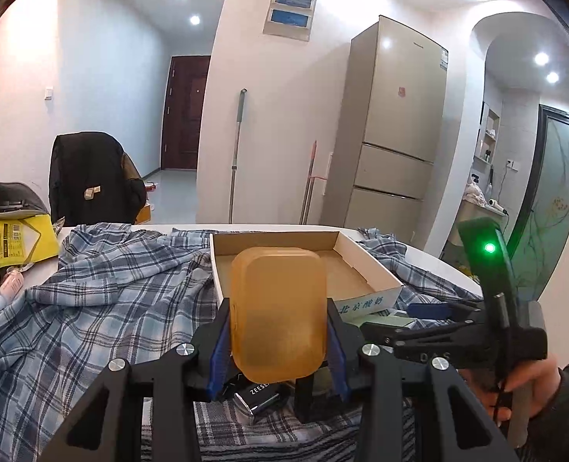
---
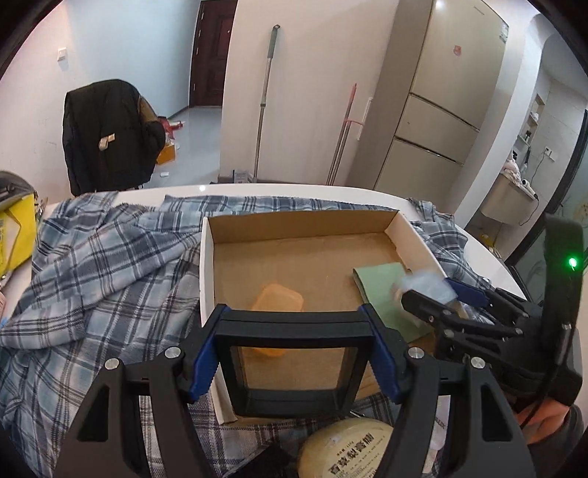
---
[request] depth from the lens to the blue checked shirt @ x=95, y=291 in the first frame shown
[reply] Around 8.8 in.
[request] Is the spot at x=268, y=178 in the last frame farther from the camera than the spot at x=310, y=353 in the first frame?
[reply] Yep.
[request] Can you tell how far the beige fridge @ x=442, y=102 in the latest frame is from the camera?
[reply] Around 31.1 in.
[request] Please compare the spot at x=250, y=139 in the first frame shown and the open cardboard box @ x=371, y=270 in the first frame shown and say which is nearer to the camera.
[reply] The open cardboard box @ x=371, y=270 in the first frame shown.
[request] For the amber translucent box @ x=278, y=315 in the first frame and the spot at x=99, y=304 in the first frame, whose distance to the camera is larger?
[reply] The spot at x=99, y=304 in the first frame.
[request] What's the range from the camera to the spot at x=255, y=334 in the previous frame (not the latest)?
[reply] Around 3.7 in.
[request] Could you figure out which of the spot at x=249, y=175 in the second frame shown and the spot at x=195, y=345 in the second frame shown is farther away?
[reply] The spot at x=249, y=175 in the second frame shown.
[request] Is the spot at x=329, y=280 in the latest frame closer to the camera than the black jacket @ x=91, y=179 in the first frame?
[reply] Yep.
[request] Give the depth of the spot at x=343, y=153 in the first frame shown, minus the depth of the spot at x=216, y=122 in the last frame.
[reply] -53.5 in.
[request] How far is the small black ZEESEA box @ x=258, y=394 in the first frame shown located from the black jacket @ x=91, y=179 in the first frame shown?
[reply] Around 55.4 in.
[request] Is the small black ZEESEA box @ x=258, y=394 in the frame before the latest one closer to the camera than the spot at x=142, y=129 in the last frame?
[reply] Yep.
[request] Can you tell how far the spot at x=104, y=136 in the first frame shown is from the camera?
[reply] Around 39.1 in.
